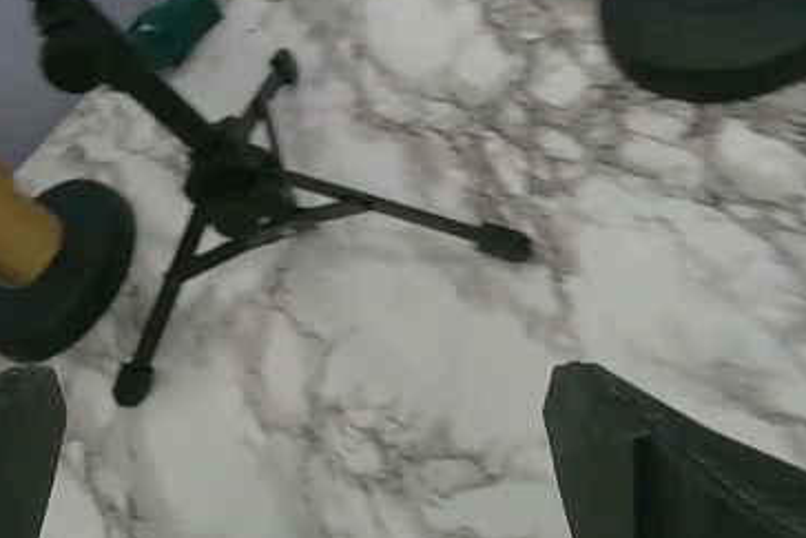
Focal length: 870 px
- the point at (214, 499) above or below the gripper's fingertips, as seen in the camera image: Below
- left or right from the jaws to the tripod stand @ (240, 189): Left
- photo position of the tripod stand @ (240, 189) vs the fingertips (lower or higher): Higher
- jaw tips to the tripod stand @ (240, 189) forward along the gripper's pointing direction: 17 cm
